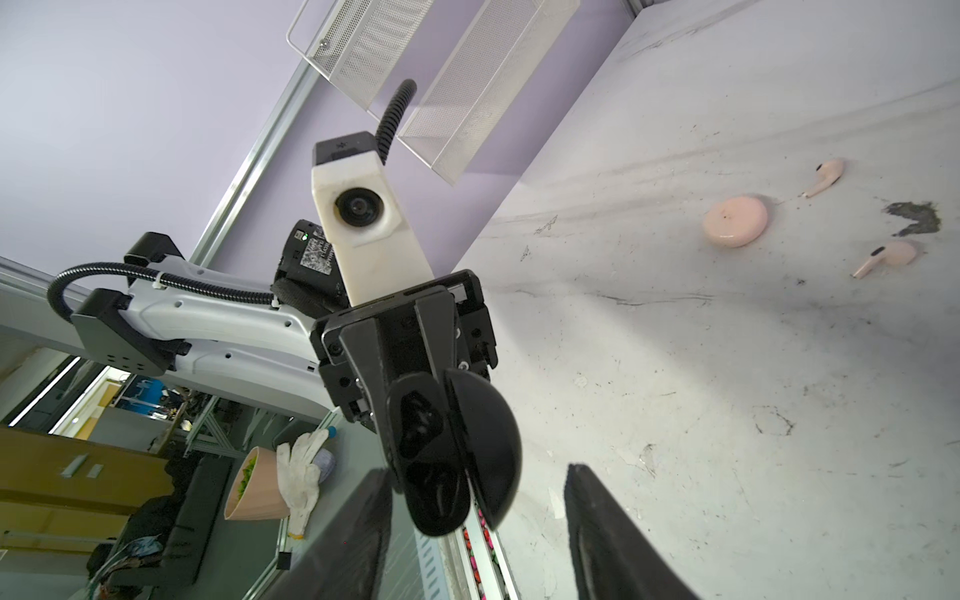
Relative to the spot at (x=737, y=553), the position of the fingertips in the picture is higher.
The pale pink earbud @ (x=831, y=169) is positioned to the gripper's right.
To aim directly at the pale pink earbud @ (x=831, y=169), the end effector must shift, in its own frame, up.
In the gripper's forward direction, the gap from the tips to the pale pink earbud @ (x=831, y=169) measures 24 centimetres.
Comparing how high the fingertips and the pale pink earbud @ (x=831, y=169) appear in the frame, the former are lower.
